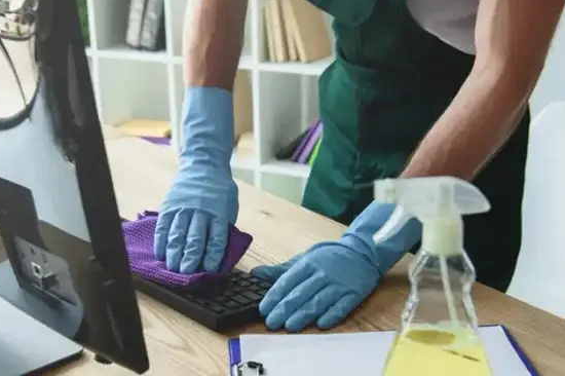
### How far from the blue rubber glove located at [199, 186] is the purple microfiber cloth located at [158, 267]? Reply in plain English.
The straight-line distance between the purple microfiber cloth located at [158, 267] and the blue rubber glove located at [199, 186] is 18cm.

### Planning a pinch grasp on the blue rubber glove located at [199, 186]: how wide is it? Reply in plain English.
The width across the blue rubber glove located at [199, 186] works out to 9cm.

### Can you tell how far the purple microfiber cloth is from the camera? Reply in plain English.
The purple microfiber cloth sits 171cm from the camera.

